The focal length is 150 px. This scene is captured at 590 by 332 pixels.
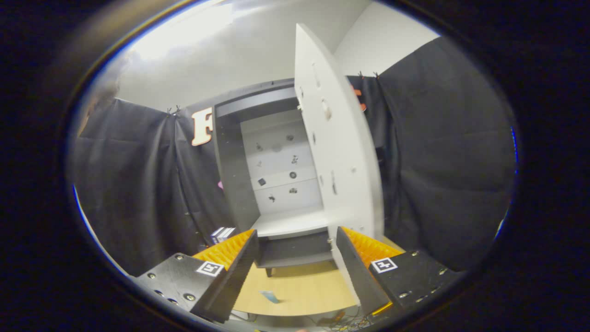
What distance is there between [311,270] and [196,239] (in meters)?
0.892

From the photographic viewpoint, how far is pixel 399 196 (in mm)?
964

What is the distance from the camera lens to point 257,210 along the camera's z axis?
2.547 feet

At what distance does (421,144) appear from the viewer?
28.05 inches

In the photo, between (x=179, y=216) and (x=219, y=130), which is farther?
(x=179, y=216)

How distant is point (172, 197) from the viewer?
0.818 meters

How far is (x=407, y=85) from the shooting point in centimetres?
63.0

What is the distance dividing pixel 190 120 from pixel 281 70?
0.886 meters

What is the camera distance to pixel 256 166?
819 millimetres

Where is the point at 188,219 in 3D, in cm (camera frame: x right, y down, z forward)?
(-81.6, 40.4, 85.6)

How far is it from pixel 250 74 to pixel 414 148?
1.418 meters

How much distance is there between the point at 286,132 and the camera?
2.710ft

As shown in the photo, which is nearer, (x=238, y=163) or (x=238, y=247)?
(x=238, y=247)

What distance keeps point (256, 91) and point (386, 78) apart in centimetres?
95.9

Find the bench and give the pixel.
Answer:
(299, 291)

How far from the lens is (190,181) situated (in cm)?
88.4

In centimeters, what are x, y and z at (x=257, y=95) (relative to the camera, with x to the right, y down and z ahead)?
(-16.6, -35.4, 52.4)

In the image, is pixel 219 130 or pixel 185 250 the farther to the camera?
pixel 185 250
